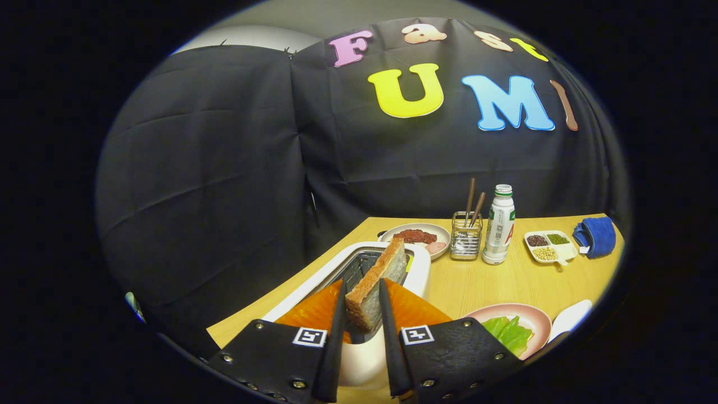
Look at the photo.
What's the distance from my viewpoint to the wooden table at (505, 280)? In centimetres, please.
27.3 centimetres, roughly.
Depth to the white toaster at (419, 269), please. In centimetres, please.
Maybe 16.6 centimetres.
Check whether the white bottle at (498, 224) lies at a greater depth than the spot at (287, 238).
Nope
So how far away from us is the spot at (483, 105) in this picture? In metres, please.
0.496 metres or so.
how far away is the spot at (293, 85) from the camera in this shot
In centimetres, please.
I'd say 79.7 centimetres.
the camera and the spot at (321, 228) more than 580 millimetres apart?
Yep
